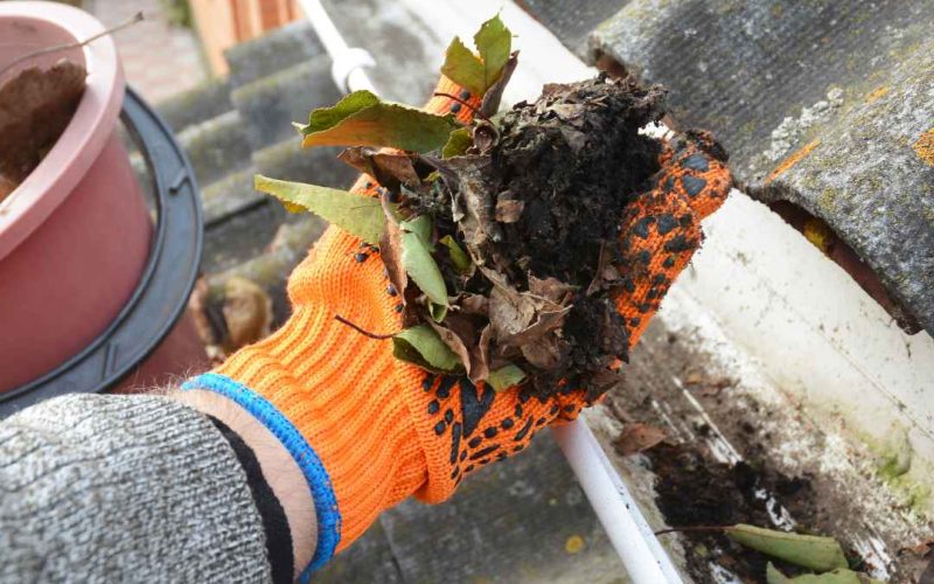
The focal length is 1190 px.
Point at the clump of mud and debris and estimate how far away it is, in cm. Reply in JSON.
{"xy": [499, 217], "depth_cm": 41.3}
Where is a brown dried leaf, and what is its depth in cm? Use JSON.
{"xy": [474, 202], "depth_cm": 41.7}
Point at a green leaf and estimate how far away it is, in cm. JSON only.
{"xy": [376, 125], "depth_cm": 44.3}
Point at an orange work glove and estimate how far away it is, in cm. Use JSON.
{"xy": [405, 405], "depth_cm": 44.2}
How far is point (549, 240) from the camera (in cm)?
41.9
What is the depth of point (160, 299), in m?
0.611
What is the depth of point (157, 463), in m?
0.379
